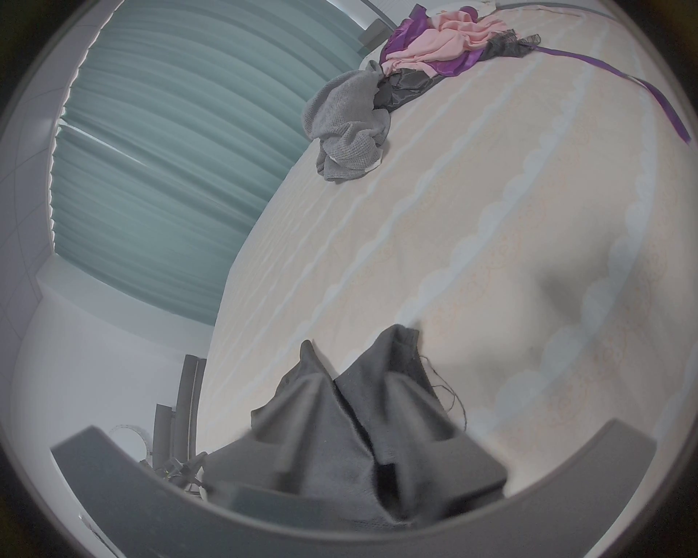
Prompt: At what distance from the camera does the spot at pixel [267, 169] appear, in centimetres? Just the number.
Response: 124.1

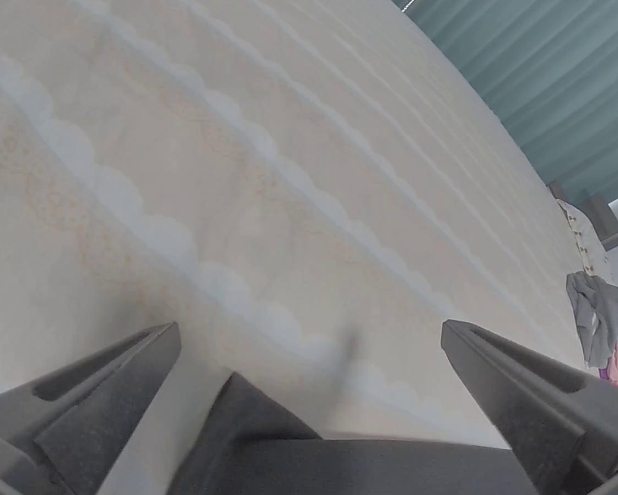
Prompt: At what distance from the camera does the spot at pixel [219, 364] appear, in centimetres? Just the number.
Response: 10.6

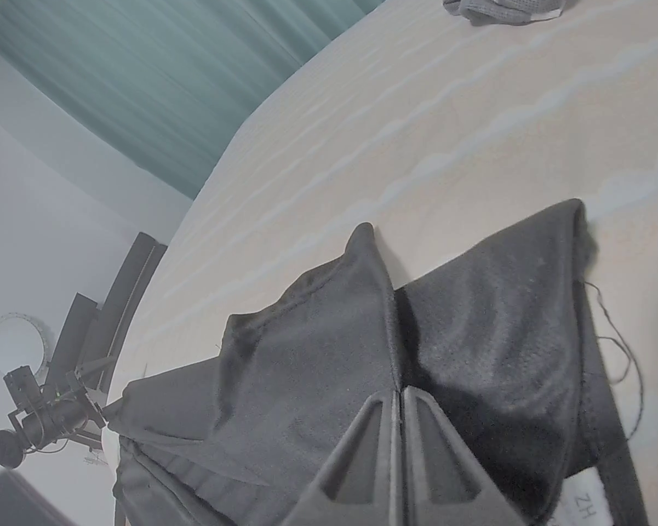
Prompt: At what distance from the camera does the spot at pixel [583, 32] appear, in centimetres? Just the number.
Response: 10.6

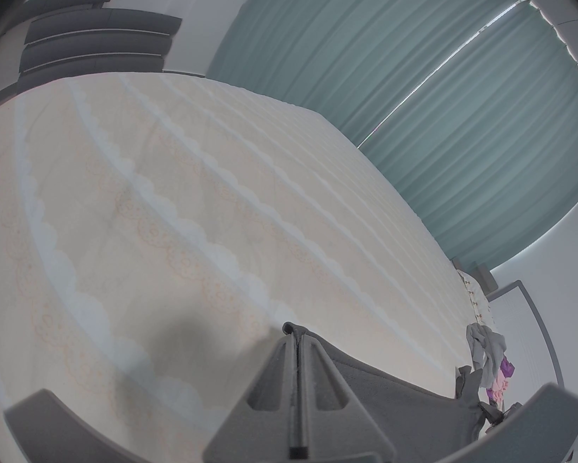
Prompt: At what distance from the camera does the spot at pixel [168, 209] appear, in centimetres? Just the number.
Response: 11.9

